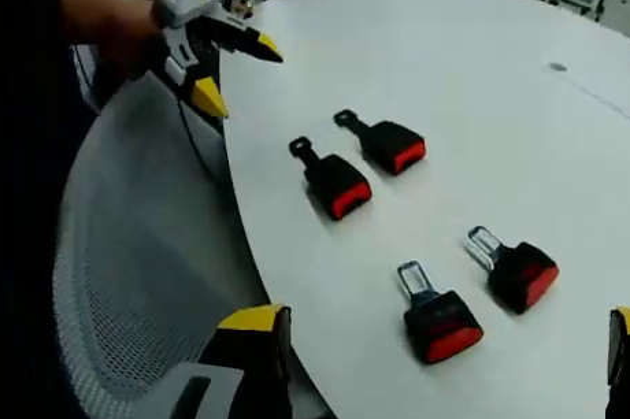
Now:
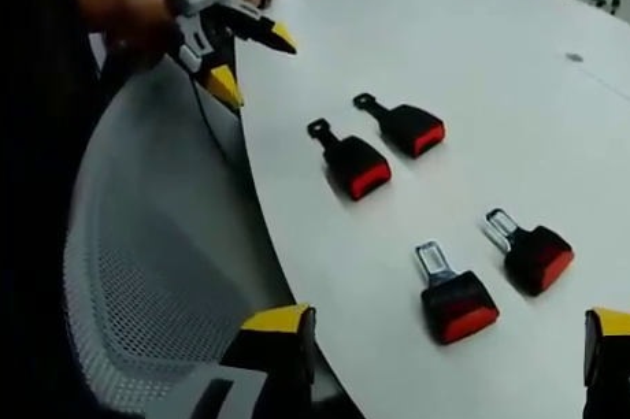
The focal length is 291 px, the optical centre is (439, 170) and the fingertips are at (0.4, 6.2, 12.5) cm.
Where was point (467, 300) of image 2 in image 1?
[450, 320]
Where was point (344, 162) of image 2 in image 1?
[325, 181]
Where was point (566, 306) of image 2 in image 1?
[552, 322]
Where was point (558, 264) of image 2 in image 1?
[542, 281]
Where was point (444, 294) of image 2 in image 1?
[427, 314]
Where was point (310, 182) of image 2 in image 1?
[292, 201]
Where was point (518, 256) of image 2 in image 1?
[501, 274]
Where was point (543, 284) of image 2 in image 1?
[527, 301]
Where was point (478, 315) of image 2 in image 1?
[462, 335]
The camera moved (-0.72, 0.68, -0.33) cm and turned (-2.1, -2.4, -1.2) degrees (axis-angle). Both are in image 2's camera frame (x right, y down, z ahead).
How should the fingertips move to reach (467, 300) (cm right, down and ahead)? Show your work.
Match in image 1: (450, 320)
Lens distortion: too large to triangulate
Estimated depth ≈ 20.0 cm
Right of the camera ≈ 2.1 cm
Down from the camera ≈ 9.6 cm
From the fingertips = (right, down, depth) - fingertips = (2.1, 9.6, 20.0) - (0.4, 6.2, 12.5) = (1.7, 3.4, 7.5) cm
Between the fingers? no
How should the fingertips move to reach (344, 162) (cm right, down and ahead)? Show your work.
Match in image 1: (325, 181)
Lens distortion: small
Without the rotation = (325, 181) rotated by (2.1, 2.4, 1.2) degrees = (339, 168)
Parallax in y = 168 - 162 = 6 px, too small to triangulate
Estimated depth ≈ 28.7 cm
Right of the camera ≈ -9.7 cm
Down from the camera ≈ -0.9 cm
From the fingertips = (right, down, depth) - fingertips = (-9.7, -0.9, 28.7) - (0.4, 6.2, 12.5) = (-10.1, -7.1, 16.2) cm
Between the fingers? no
